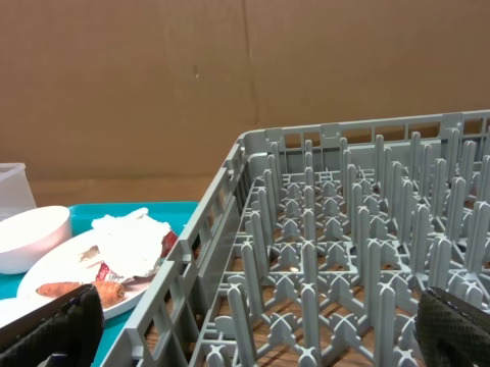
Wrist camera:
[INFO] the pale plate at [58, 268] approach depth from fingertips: 0.271 metres
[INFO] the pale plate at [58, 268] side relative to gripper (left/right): left
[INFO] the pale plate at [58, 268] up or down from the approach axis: down
